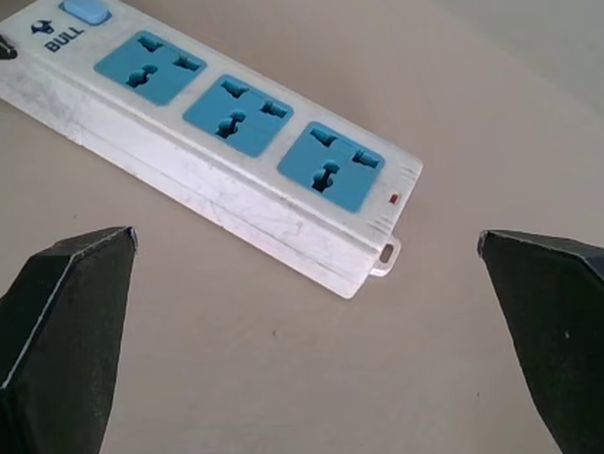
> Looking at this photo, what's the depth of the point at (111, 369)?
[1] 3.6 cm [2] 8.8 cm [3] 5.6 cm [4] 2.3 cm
[2]
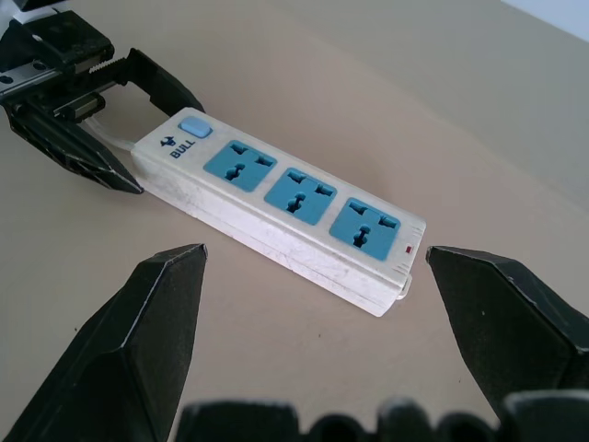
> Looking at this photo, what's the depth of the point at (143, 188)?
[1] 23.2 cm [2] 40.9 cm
[1]
